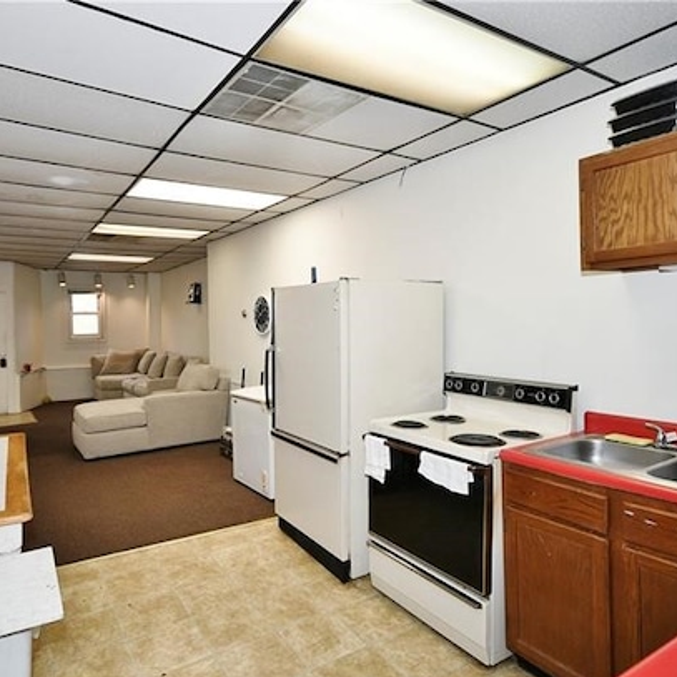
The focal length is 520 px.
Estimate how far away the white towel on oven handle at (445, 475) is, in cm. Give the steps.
Edge pixels: (418, 465), (473, 481)
Real span ≈ 26.6 cm
Span in the image = √((473 - 418)² + (481 - 465)²) = 57 px
Distance = focal length × real span / span in the image = 520 × 26.6 / 57 = 242.7 cm
